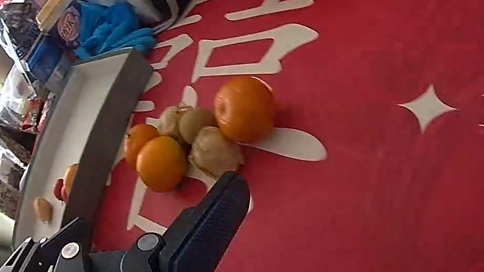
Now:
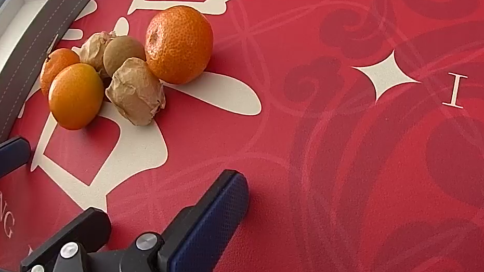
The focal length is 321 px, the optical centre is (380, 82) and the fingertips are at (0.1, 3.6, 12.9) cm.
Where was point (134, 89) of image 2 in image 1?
[215, 154]
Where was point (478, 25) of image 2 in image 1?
out of view
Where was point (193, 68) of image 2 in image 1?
[262, 128]
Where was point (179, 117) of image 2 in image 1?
[257, 170]
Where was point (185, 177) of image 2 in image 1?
[268, 220]
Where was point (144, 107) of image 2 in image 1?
[225, 167]
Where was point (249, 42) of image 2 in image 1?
[306, 96]
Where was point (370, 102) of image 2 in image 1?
[416, 135]
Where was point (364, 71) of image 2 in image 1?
[408, 107]
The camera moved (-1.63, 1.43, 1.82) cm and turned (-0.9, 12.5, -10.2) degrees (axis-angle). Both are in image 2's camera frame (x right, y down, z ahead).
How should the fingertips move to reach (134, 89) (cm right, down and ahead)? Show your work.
Match in image 1: (215, 154)
Lens distortion: too large to triangulate
Depth by eye ≈ 11.2 cm
Right of the camera ≈ -10.9 cm
Down from the camera ≈ 0.3 cm
Offset = (right, down, depth) − fingertips = (-10.9, 0.3, 11.2) − (0.1, 3.6, 12.9) = (-11.0, -3.3, -1.7) cm
Between the fingers? no
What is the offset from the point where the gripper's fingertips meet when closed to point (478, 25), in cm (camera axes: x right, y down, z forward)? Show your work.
Match in image 1: out of view, so can't triangulate
Depth by eye ≈ 16.4 cm
Right of the camera ≈ 5.2 cm
Down from the camera ≈ -3.1 cm
Offset = (right, down, depth) − fingertips = (5.2, -3.1, 16.4) − (0.1, 3.6, 12.9) = (5.1, -6.7, 3.5) cm
Between the fingers? no
